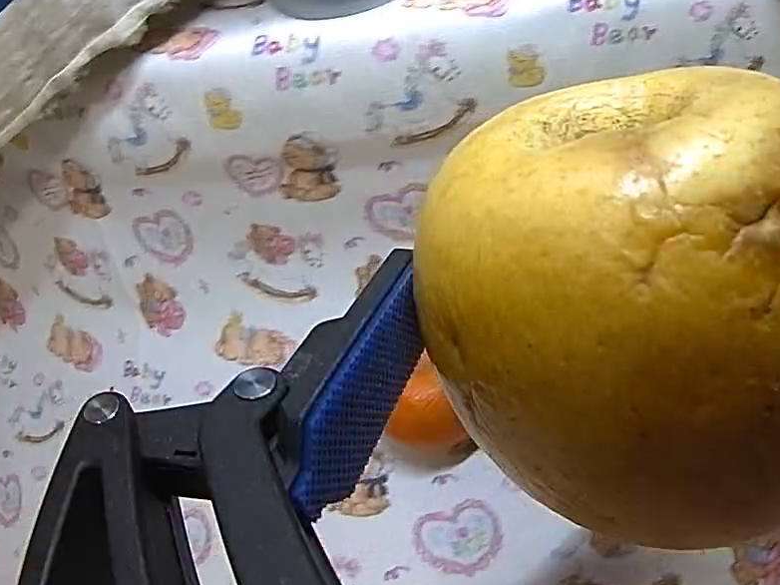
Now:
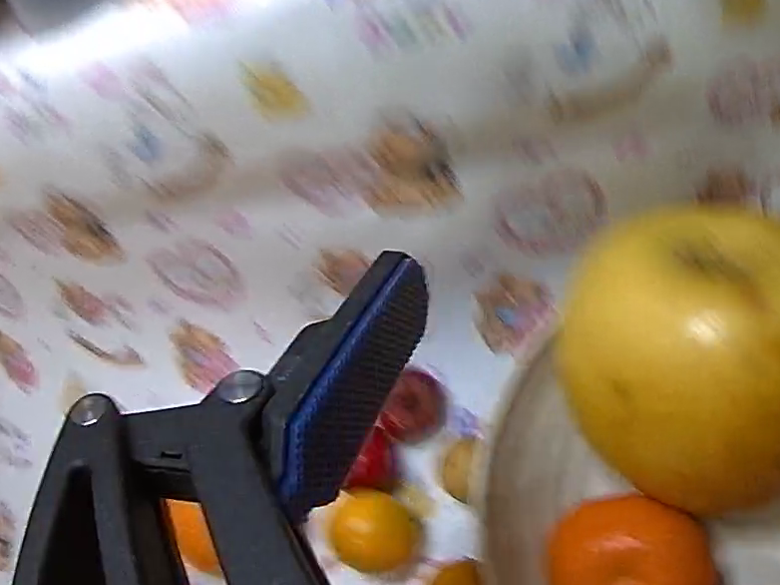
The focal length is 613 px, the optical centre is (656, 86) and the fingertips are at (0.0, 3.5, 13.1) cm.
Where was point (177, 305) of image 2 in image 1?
[373, 243]
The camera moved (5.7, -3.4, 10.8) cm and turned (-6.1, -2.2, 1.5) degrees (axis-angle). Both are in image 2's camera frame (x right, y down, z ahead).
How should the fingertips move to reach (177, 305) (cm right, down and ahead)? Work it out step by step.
Same point in image 1: (373, 243)
Lens distortion: too large to triangulate
Depth by eye ≈ 16.5 cm
Right of the camera ≈ -17.8 cm
Down from the camera ≈ 8.1 cm
Offset = (right, down, depth) − fingertips = (-17.8, 8.1, 16.5) − (0.0, 3.5, 13.1) = (-17.8, 4.6, 3.4) cm
Between the fingers? no
